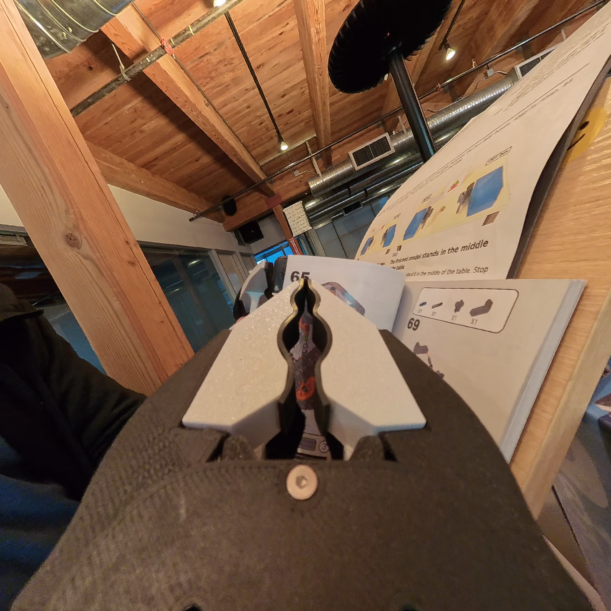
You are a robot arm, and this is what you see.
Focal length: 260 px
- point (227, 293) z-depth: 4.68 meters
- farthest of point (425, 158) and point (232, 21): point (232, 21)
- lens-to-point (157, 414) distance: 0.07 meters
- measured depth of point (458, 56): 3.94 meters
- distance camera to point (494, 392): 0.09 meters
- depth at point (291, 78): 2.95 meters
